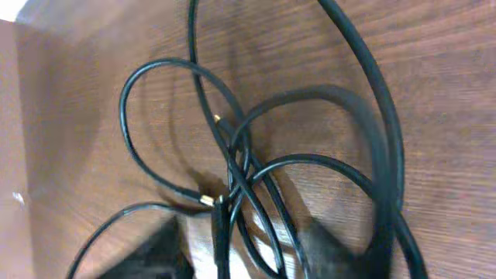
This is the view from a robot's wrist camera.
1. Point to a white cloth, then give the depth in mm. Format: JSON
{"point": null, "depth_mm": null}
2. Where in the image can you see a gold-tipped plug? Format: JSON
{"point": [206, 199]}
